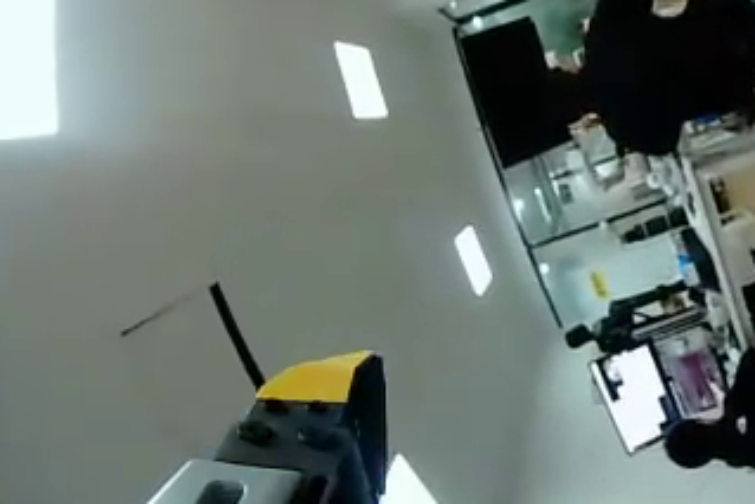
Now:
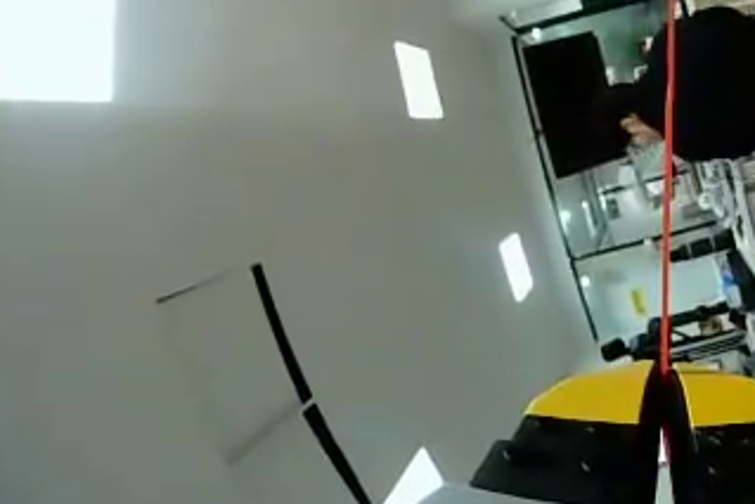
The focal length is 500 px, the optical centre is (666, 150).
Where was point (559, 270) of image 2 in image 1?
[517, 260]
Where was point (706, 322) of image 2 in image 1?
[667, 301]
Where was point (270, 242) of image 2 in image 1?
[225, 259]
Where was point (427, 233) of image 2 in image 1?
[380, 234]
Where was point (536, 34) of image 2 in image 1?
[475, 23]
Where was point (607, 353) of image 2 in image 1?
[572, 340]
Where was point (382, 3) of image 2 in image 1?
[320, 5]
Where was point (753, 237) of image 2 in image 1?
[705, 214]
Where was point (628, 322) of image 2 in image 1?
[590, 307]
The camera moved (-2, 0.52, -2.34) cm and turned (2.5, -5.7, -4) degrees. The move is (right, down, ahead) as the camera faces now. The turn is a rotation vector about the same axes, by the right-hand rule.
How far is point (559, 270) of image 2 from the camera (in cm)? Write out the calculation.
Match in image 1: (517, 260)
Lens distortion: small
Corrected for the turn = (517, 260) rotated by (-2.5, 5.7, 4) degrees = (561, 271)
Shift in x = 561 − 559 = 2 px, too small to triangulate
Depth by eye ≈ 588.1 cm
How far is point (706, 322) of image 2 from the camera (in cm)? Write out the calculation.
Match in image 1: (667, 301)
Lens distortion: too large to triangulate
Depth by eye ≈ 343.0 cm
